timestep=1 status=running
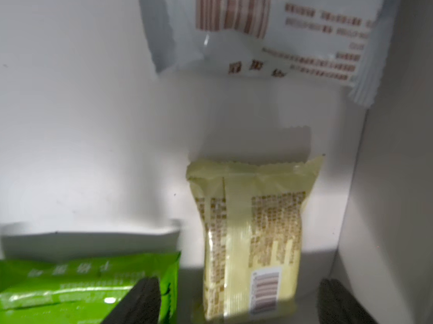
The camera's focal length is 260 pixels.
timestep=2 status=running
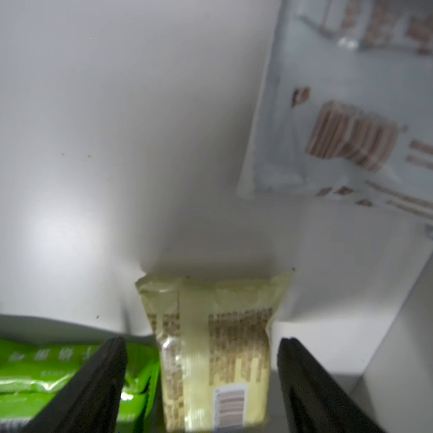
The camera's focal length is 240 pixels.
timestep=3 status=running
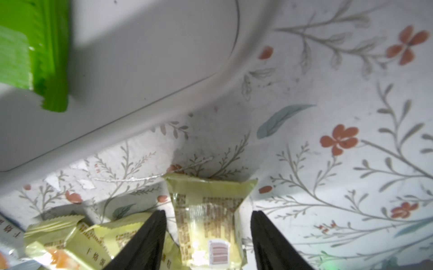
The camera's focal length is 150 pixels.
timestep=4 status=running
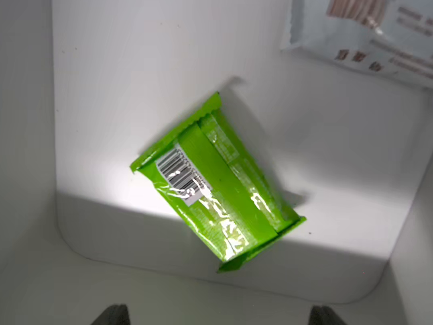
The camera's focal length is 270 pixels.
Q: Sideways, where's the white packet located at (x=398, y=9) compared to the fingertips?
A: 6.5 cm to the right.
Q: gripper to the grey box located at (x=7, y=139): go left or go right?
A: Left.
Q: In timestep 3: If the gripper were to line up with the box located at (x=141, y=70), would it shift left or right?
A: Left.
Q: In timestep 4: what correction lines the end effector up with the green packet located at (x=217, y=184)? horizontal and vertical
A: 0.3 cm to the left / 2.5 cm up.
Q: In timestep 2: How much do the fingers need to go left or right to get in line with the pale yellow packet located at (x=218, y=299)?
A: 0.4 cm to the right.
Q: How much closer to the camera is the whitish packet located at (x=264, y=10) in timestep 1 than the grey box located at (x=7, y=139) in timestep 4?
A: 3.4 cm.
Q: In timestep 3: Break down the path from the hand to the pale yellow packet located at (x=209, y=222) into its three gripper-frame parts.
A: 0.1 cm to the left / 0.0 cm down / 0.2 cm back.
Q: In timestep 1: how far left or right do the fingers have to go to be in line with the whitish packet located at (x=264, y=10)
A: 0.5 cm to the right.
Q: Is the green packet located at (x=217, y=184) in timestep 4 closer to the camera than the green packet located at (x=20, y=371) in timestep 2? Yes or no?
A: No.
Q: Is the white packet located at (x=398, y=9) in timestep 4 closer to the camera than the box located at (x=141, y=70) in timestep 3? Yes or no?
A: No.
